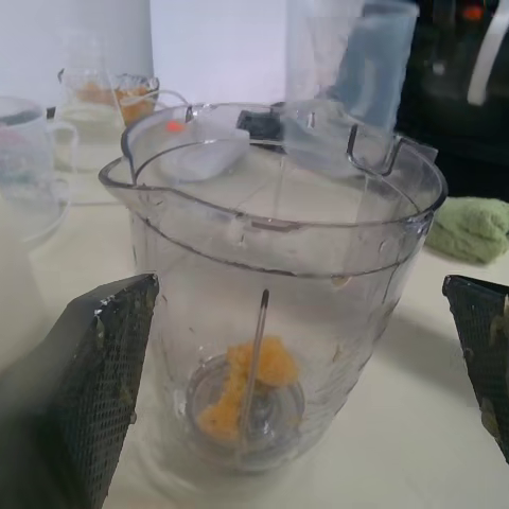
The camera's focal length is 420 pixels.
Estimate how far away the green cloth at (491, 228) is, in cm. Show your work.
Real size ≈ 7.3 cm
Edges: (480, 262), (501, 200)
Apparent size = √((501 - 480)² + (262 - 200)²) = 65 px
Depth = focal length · real size / apparent size = 420 · 7.3 / 65 = 47.2 cm
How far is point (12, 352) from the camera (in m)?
0.213
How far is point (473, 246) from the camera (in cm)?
45.8
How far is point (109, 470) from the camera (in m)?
0.072
